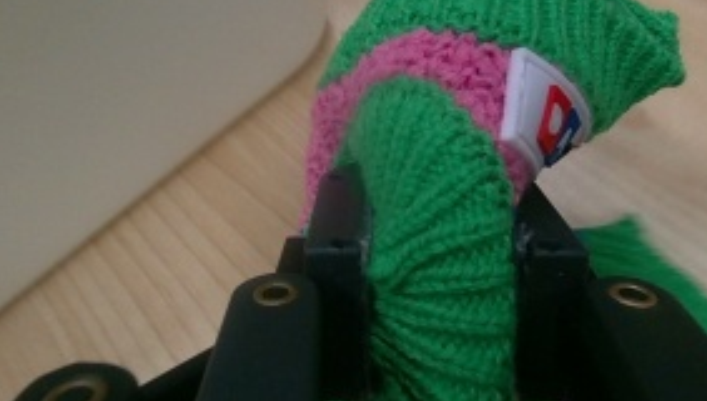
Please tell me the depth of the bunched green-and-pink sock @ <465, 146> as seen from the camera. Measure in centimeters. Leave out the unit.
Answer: 8
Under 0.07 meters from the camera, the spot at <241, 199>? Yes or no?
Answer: no
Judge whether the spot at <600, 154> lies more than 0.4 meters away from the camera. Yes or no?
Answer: no
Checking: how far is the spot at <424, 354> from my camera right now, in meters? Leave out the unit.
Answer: 0.07
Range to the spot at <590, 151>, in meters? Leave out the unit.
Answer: 0.16
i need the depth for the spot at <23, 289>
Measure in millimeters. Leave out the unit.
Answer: 168
